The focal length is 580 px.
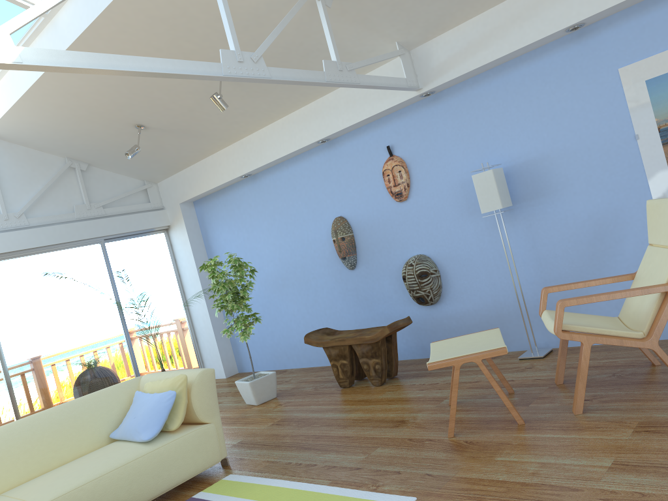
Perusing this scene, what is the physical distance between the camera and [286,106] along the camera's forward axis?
17.8 feet

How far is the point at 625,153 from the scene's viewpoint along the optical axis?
3910 millimetres

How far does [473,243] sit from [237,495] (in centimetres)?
271

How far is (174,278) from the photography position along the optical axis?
7275 mm

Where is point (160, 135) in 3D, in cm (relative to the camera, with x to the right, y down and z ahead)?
(-180, -119, 600)

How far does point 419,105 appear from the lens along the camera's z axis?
16.0 ft

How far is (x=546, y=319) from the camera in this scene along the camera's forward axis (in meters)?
3.46

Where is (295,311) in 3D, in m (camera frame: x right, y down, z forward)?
(-0.42, 0.67, 6.32)

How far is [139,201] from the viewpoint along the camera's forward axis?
7107mm

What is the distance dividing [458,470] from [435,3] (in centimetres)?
308

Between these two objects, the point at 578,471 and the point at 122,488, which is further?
the point at 122,488

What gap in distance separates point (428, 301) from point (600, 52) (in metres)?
2.32

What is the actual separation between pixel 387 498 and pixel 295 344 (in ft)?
12.5

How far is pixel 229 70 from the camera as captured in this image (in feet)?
10.5

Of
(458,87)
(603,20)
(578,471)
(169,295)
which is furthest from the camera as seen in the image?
(169,295)

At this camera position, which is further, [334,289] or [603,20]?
[334,289]

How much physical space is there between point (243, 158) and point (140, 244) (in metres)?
1.89

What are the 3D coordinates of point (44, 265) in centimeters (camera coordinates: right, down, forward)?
(-306, 16, 613)

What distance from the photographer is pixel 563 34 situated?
3991mm

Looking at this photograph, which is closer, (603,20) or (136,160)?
(603,20)

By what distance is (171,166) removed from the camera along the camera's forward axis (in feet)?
22.1

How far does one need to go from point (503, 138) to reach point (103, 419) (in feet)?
11.5

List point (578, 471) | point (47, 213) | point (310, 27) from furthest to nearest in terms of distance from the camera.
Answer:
1. point (47, 213)
2. point (310, 27)
3. point (578, 471)
